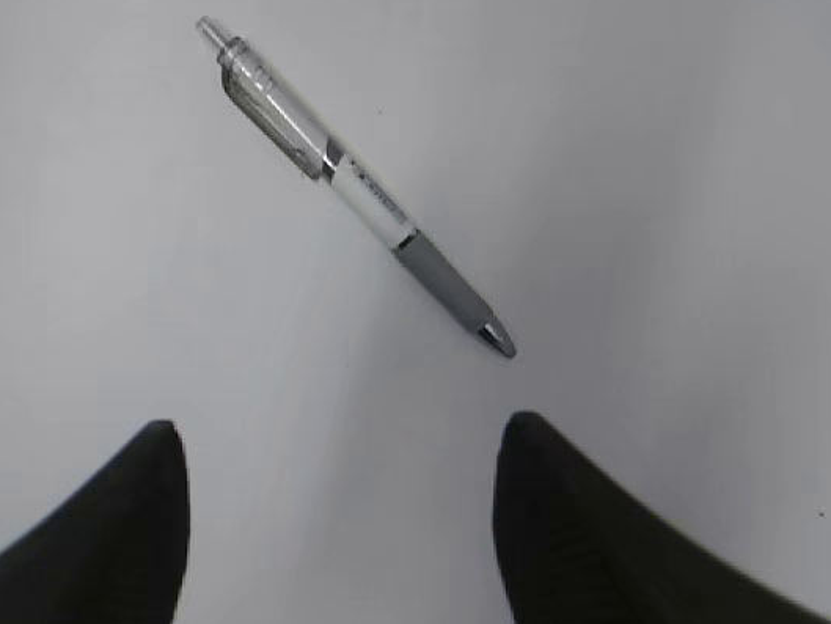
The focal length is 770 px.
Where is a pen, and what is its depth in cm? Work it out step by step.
Location: (358, 187)
Edges: (197, 26), (514, 353)
Size in the image = √((514 - 197)² + (353 - 26)²) = 455 px
Actual size ≈ 14.8 cm
Depth = focal length · actual size / size in the image = 770 · 14.8 / 455 = 25.0 cm
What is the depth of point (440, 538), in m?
0.276
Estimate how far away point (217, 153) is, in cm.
25.0
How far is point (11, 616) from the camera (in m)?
0.070
